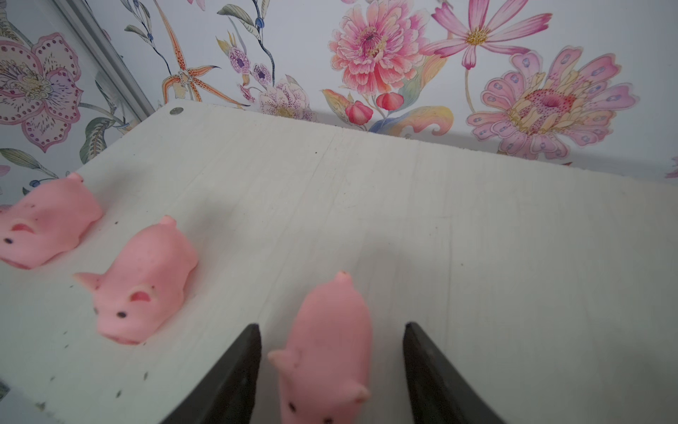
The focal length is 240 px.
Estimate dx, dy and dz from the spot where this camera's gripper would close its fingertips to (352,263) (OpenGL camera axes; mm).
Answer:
(10, 22, -27)

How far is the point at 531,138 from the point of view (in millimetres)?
317

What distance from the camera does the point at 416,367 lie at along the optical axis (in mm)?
86

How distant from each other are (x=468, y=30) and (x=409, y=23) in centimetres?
6.4

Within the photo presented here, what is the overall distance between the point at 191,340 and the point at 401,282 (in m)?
0.098

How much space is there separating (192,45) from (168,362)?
44.4cm

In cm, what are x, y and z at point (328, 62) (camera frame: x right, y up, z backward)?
(-0.3, 18.4, -33.4)

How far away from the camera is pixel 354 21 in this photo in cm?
28.7

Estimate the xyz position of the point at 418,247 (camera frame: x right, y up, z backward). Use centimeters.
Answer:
(4.6, -2.2, -12.5)

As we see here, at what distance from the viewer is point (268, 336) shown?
0.339 feet

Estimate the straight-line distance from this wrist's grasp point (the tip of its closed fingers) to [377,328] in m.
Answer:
0.021

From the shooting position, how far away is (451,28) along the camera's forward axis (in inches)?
10.27

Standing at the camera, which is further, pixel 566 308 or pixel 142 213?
pixel 142 213

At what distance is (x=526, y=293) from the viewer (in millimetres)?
108

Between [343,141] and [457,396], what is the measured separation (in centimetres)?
15.2

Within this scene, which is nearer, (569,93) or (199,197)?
(199,197)

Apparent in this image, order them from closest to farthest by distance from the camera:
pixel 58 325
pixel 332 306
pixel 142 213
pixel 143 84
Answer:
1. pixel 332 306
2. pixel 58 325
3. pixel 142 213
4. pixel 143 84

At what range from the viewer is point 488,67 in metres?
0.275

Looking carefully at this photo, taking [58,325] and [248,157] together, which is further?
[248,157]

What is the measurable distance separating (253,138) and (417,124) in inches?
10.31

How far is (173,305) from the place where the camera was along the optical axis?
10.6cm

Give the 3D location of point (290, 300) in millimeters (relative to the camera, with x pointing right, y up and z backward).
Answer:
(-19, -43, -112)

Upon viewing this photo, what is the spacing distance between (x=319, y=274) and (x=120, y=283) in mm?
82

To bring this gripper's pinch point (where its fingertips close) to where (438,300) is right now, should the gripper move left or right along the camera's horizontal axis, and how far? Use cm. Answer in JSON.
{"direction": "right", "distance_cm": 4.9}

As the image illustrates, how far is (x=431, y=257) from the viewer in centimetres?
12.1

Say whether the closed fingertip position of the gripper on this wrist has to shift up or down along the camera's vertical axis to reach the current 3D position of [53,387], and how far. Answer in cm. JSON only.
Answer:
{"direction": "down", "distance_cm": 2.0}

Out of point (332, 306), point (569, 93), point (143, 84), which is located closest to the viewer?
point (332, 306)
